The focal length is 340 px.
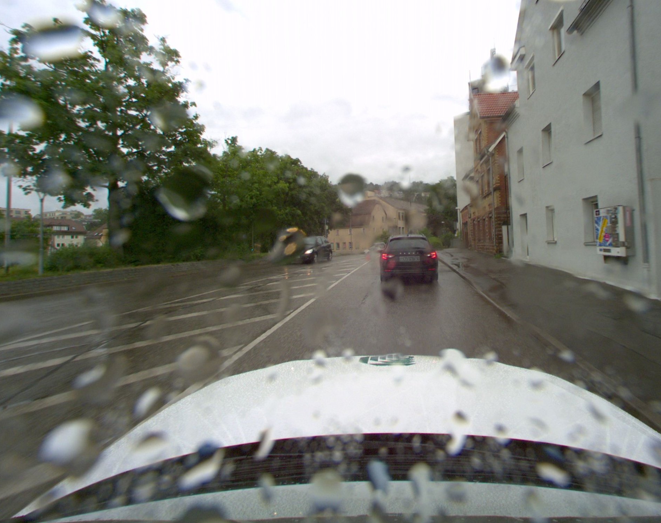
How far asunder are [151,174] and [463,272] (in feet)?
43.1

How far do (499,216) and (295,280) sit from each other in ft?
39.5

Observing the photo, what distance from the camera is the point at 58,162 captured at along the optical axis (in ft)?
46.6

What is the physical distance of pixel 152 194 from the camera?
15.7 metres

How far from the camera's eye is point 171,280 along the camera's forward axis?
1319 cm

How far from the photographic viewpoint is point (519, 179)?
1269cm

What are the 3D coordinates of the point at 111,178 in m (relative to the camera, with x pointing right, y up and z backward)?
(-8.53, 3.33, -14.71)

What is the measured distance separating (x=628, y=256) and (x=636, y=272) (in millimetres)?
388

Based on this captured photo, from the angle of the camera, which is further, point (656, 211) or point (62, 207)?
point (62, 207)

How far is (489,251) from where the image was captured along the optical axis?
64.0ft

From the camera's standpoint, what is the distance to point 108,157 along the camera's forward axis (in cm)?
1511

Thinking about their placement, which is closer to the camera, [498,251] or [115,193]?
[115,193]

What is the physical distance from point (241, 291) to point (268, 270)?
6126 mm

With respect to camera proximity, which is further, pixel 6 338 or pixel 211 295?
pixel 211 295

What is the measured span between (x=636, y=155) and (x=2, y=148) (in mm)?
19975

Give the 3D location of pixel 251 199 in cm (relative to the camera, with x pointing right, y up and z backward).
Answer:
(-429, 350, -1971)

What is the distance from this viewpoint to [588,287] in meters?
6.93

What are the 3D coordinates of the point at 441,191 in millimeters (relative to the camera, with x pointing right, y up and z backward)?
(25175, 15518, -72102)

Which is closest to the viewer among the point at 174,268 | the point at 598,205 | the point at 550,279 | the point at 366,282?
the point at 598,205

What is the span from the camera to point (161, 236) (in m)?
15.8

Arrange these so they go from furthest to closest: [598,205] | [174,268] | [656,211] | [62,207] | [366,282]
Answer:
1. [62,207]
2. [174,268]
3. [366,282]
4. [598,205]
5. [656,211]

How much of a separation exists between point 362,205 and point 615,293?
7170 centimetres

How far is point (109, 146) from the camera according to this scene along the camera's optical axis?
46.3 ft
